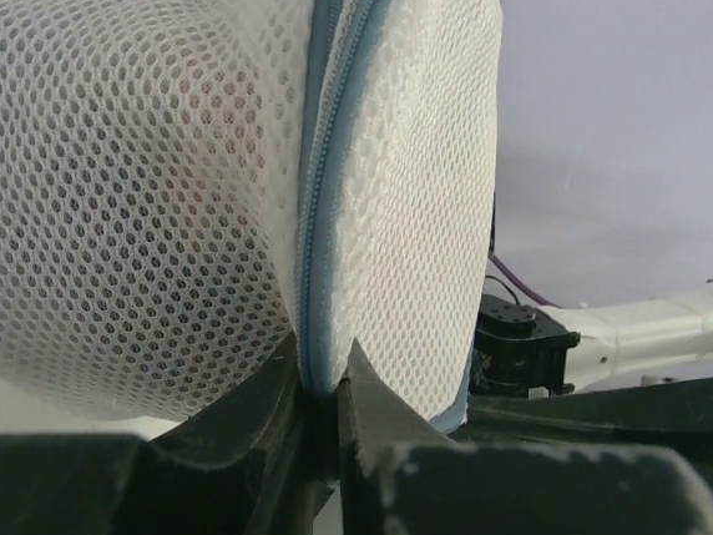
Is the spot at pixel [193, 162] less than 8 cm from the camera? Return a boolean.
False

How much more distant from the viewpoint is the spot at pixel [470, 417] than the spot at pixel [220, 268]? No need to be exact. Use a full sentence.
In this image, the spot at pixel [470, 417] is behind the spot at pixel [220, 268] by roughly 7 cm.

Depth-wise, which is further back, the spot at pixel [51, 420] or the spot at pixel [140, 155]? Use a full sentence.
Of the spot at pixel [51, 420] and the spot at pixel [140, 155], the one sitting further away is the spot at pixel [51, 420].

Range to the spot at pixel [706, 171]? No need to be exact. Use a full sentence.
The camera sees the spot at pixel [706, 171] at a depth of 61 cm.

How far away does the spot at pixel [208, 91] sit from the point where this was shot? No need to be exact. Use a full sentence.
The spot at pixel [208, 91] appears at a camera distance of 13 cm.

I want to know how far the spot at pixel [470, 417] is from the spot at pixel [706, 171]. No need to be exact. Use a full sentence.
The spot at pixel [470, 417] and the spot at pixel [706, 171] sit about 56 cm from each other.

